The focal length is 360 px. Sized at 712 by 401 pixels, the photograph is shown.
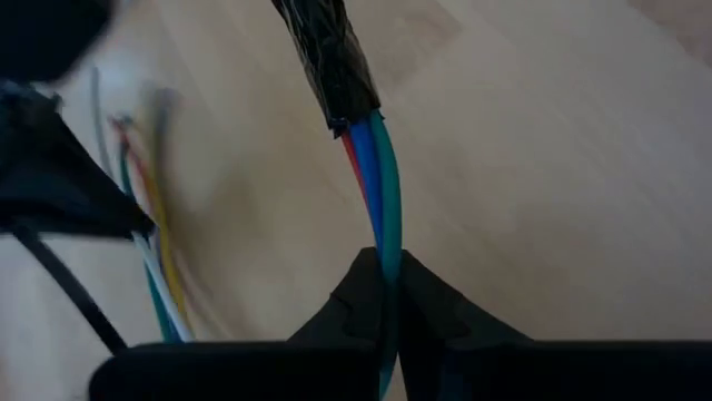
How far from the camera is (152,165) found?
0.767ft

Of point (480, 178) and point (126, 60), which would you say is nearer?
point (480, 178)

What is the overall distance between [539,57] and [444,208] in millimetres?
69

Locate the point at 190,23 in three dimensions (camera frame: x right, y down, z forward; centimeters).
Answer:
(-10.8, -11.6, 22.9)

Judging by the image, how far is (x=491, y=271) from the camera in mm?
139

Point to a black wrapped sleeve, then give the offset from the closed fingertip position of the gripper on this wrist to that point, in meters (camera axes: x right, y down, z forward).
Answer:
[325,56], offset (-0.018, -0.052, -0.029)

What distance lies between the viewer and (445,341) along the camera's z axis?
0.060m

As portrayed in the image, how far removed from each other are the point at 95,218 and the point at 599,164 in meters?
0.219

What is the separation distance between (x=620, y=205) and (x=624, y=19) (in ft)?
0.215

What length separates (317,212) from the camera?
17.7cm

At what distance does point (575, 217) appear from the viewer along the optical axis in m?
0.127

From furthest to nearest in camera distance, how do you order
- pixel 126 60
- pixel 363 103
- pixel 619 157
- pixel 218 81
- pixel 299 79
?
pixel 126 60 > pixel 218 81 > pixel 299 79 > pixel 619 157 > pixel 363 103

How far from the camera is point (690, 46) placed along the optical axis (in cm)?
11.5

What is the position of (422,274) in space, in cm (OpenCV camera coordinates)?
(1.5, 1.7, 8.7)

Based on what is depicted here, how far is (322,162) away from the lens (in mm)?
178

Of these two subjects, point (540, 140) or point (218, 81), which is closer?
point (540, 140)

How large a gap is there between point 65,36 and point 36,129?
0.048 m

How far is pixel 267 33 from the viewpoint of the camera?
0.200 meters
